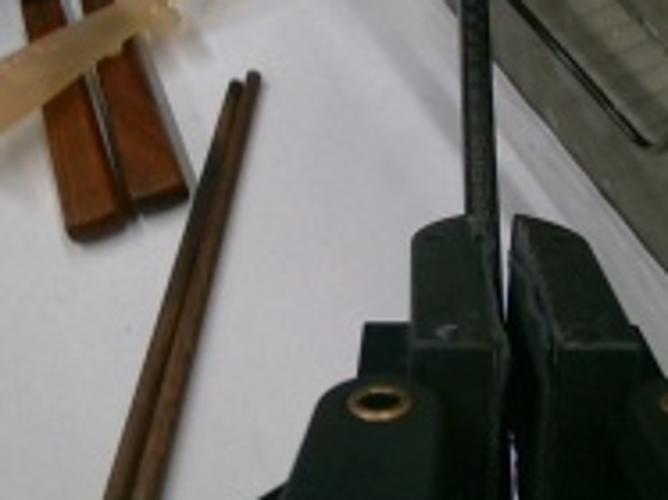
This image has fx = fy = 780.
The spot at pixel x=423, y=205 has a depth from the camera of 21.8 cm.
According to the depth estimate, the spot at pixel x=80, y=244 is 22.3 cm from the camera.
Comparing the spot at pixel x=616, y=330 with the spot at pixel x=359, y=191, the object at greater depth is the spot at pixel x=359, y=191.
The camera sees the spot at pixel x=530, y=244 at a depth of 9.3 cm.
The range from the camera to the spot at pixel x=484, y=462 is 7.6 cm.
